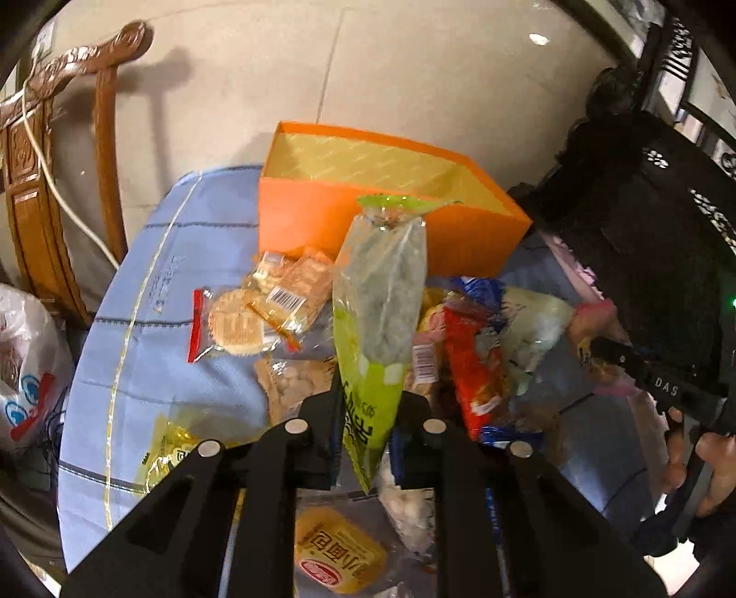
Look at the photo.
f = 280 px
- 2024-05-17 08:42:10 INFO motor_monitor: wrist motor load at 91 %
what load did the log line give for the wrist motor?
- the wrist motor load was 91 %.
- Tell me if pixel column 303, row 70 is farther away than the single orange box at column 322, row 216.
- yes
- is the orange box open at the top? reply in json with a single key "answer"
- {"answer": "yes"}
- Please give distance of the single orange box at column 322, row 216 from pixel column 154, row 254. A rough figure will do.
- approximately 23 centimetres
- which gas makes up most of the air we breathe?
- nitrogen
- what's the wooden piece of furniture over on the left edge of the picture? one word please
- chair
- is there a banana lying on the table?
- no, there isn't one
